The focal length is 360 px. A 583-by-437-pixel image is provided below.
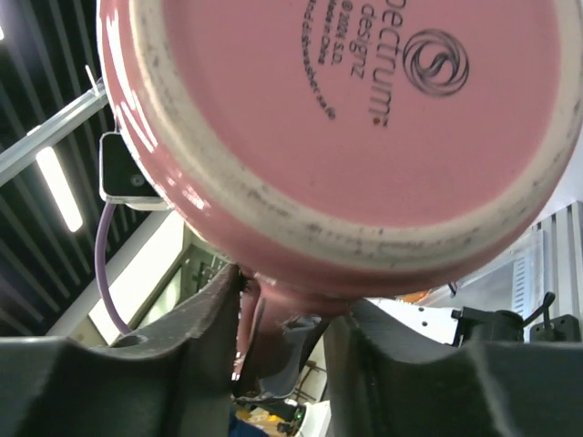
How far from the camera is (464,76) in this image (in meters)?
0.07

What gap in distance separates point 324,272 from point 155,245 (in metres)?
3.88

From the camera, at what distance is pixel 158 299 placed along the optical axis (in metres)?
3.73

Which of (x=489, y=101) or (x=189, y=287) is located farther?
(x=189, y=287)

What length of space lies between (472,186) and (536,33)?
37 millimetres

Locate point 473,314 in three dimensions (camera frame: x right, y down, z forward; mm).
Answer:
(220, 112, 428)

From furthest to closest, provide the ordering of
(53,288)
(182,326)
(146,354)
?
(53,288) → (182,326) → (146,354)

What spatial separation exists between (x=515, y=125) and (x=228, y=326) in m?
0.09

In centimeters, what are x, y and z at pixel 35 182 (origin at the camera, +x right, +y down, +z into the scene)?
(-195.8, -29.8, 269.5)

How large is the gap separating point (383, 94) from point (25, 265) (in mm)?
3684

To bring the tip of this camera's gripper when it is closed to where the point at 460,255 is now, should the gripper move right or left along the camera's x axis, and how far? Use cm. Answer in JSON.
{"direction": "right", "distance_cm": 3.4}

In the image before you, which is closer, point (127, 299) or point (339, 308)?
point (339, 308)

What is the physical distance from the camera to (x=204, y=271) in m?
3.87

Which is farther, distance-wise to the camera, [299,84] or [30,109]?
[30,109]

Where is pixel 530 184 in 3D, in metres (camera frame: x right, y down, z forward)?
(0.045, -0.007, 0.066)

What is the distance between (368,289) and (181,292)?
398.9 centimetres

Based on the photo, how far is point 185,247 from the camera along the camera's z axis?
3836mm

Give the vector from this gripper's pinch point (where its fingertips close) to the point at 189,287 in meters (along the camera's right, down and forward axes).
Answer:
(-1.085, 0.685, 3.677)

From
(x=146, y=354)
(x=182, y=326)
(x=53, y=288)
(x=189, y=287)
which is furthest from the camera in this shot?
(x=189, y=287)

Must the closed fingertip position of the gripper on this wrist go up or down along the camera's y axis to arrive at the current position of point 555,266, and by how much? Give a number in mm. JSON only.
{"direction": "down", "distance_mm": 49}

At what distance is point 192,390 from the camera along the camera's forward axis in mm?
66

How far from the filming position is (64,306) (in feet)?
11.40

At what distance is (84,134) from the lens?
9.381ft

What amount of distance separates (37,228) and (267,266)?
351.4 cm

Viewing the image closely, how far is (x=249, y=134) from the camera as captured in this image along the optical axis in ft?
0.19

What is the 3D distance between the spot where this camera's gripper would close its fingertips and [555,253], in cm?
59.3

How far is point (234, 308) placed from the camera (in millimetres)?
116
